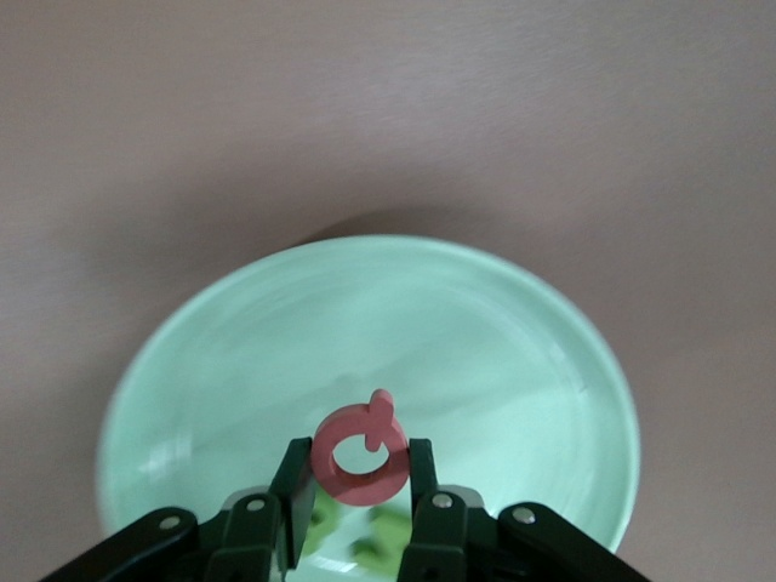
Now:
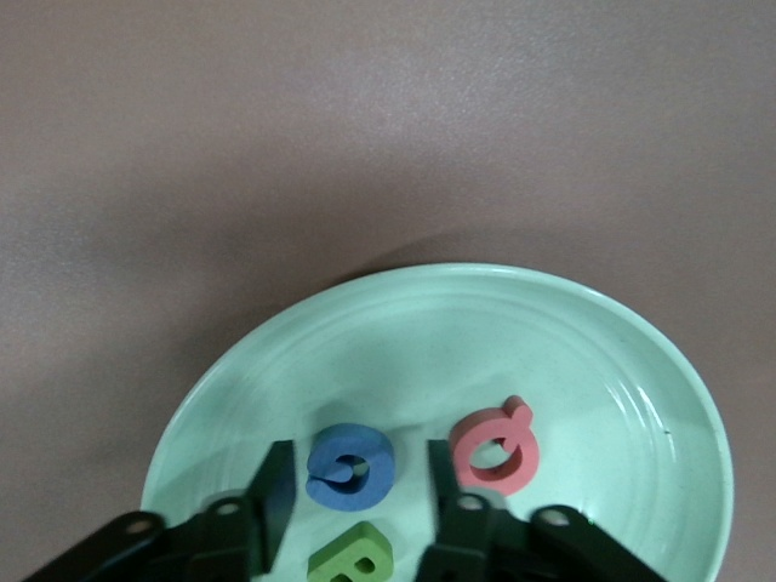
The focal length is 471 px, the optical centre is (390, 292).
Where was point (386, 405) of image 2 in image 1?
[326, 371]
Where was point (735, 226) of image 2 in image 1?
[636, 198]
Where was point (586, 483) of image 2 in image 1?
[516, 440]
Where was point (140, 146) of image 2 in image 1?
[93, 146]
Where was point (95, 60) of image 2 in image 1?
[49, 71]
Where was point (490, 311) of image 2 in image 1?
[412, 282]
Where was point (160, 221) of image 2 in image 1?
[116, 211]
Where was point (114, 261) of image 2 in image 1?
[77, 248]
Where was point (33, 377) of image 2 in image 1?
[12, 354]
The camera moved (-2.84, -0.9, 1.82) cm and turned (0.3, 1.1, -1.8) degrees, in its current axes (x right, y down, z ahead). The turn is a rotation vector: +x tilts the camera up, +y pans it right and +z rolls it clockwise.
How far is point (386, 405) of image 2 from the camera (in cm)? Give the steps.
In image 1: (326, 371)
Lens distortion: small
With the camera's turn undone = (326, 371) rotated by (-0.3, -1.1, 1.8) degrees = (314, 372)
Shift in x = 314 − 386 = -72 px
Pixels from centre = 314 − 390 = -76 px
Depth = (focal length × move right − pixels from centre × move ahead) / shift = (471 × (-2.84) − (-76) × 1.82) / (-72) = (-1337.64 − (-138.32)) / (-72) = -1199.32 / (-72) = 16.7 cm
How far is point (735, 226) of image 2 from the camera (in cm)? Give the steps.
In image 1: (636, 198)
Lens distortion: small
With the camera's turn undone = (636, 198) rotated by (-0.3, -1.1, 1.8) degrees = (627, 209)
Shift in x = 627 − 735 = -108 px
Pixels from centre = 627 − 390 = 237 px
Depth = (focal length × move right − pixels from centre × move ahead) / shift = (471 × (-2.84) − 237 × 1.82) / (-108) = (-1337.64 − 431.34) / (-108) = -1768.98 / (-108) = 16.4 cm
